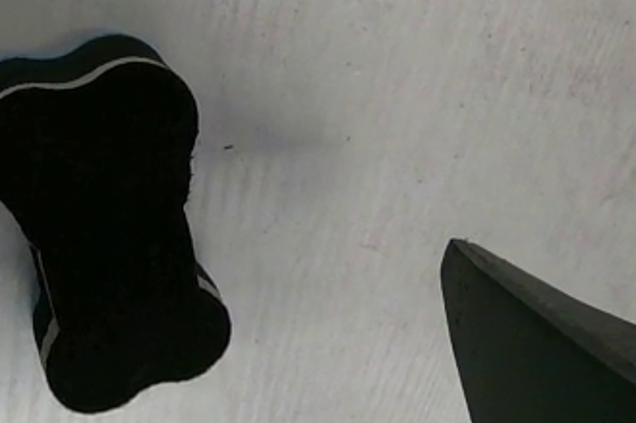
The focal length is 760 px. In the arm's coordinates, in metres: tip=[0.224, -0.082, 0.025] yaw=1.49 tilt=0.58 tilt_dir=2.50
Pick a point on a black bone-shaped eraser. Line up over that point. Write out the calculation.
Black bone-shaped eraser: at (103, 223)
Spot straight below the gripper: (189, 217)
Gap right in the picture ~ -0.021 m
Gap up in the picture ~ 0.012 m
Picture right, in the arm's axes = (cos(yaw), sin(yaw)) = (cos(1.49), sin(1.49)) = (0.081, 0.997)
Picture up, in the arm's axes = (-sin(yaw), cos(yaw)) = (-0.997, 0.081)
Move = gap right * picture right + gap up * picture up = -0.021 * (0.081, 0.997) + 0.012 * (-0.997, 0.081) = (-0.014, -0.020) m
Goal = tip + move = (0.224, -0.082) + (-0.014, -0.020) = (0.210, -0.102) m
Distance to move = sqrt((-0.014)**2 + (-0.020)**2) = 0.024 m
Lined up before the move (within 0.02 m)? 0.024 >= 0.02, so no
